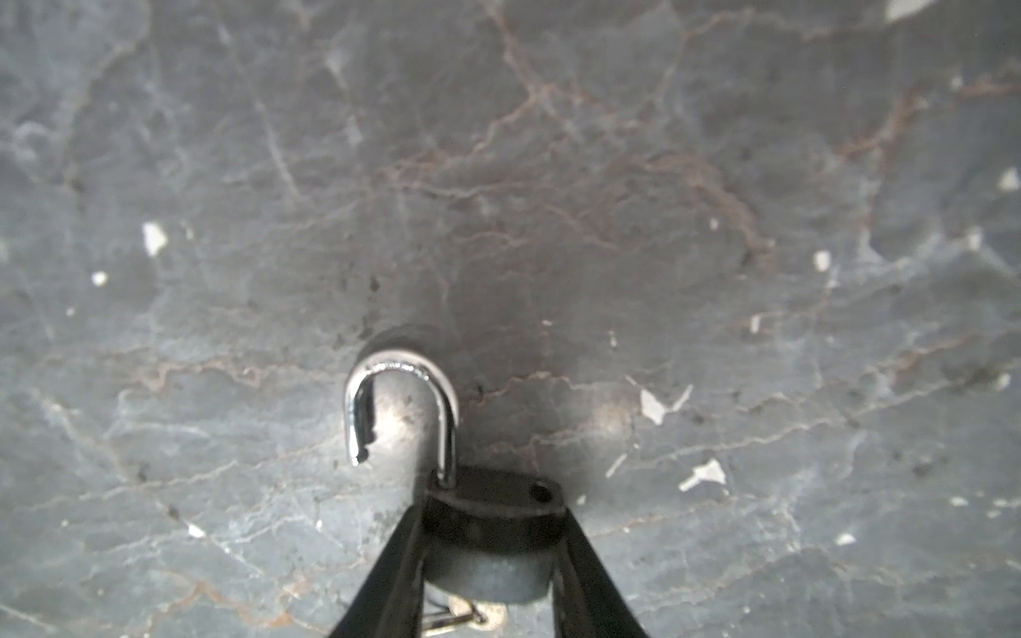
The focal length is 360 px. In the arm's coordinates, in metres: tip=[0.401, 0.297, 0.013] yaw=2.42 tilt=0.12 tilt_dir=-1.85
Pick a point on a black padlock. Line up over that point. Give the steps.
Black padlock: at (490, 578)
Going straight down, the gripper lands at: (484, 524)
Gap right in the image ≈ 0.002 m
Gap up in the image ≈ -0.001 m
Image right, in the arm's axes = (cos(yaw), sin(yaw)) = (cos(2.42), sin(2.42)) = (-0.751, 0.661)
Image up, in the arm's axes = (-sin(yaw), cos(yaw)) = (-0.661, -0.751)
Move = gap right × image right + gap up × image up = 0.002 × (-0.751, 0.661) + (-0.001) × (-0.661, -0.751) = (-0.001, 0.002) m
New position = tip + move = (0.401, 0.297) + (-0.001, 0.002) = (0.400, 0.299) m
Length of the move = √((-0.001)² + 0.002²) = 0.002 m
Lined up already (within 0.02 m)? 0.002 < 0.02, so yes
